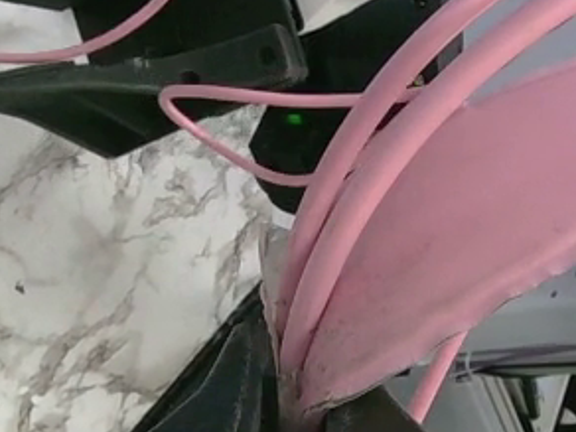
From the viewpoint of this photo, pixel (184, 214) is 0.667 meters away.
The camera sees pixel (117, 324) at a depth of 0.596 meters.
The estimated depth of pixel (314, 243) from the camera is 0.118 meters.
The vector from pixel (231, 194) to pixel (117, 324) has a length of 0.177 meters.
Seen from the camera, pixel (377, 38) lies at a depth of 0.374 meters.
